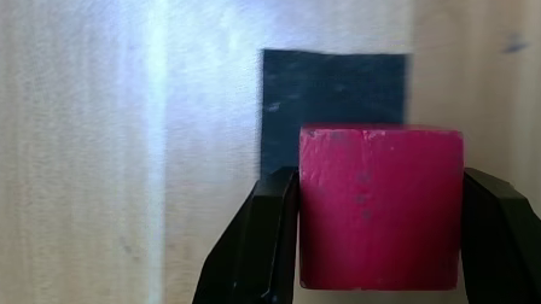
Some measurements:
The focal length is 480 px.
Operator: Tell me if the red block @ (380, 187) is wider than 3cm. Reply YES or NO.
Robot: YES
